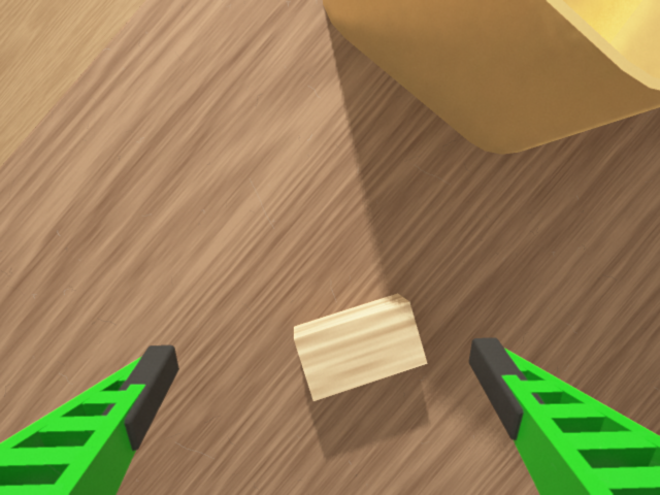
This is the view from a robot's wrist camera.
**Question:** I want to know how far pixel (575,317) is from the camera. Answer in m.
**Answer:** 0.180 m or so.

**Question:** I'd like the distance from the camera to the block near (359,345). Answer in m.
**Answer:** Approximately 0.152 m.

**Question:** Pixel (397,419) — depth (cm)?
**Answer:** I'd estimate 17.5 cm.

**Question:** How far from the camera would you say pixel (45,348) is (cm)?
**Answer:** About 15.9 cm from the camera.

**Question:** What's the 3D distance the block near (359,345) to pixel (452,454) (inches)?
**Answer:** It's about 3.1 in.

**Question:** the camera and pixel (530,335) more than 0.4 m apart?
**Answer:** No.

